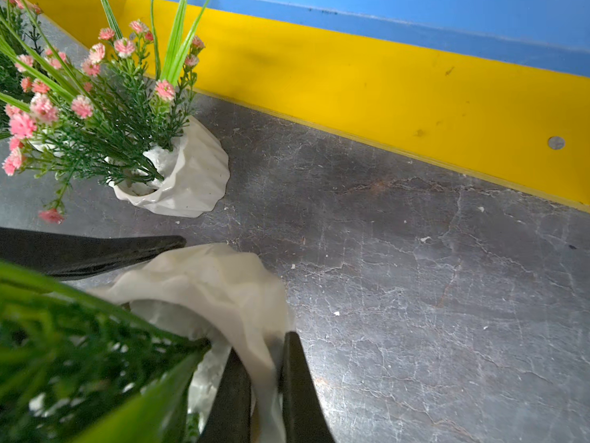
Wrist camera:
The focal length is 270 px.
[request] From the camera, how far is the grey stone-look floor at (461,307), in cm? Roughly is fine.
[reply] 24 centimeters.
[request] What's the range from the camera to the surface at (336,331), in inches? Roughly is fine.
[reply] 10 inches.
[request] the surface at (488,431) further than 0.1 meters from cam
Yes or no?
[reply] Yes.
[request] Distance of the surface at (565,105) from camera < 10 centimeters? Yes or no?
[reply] No.
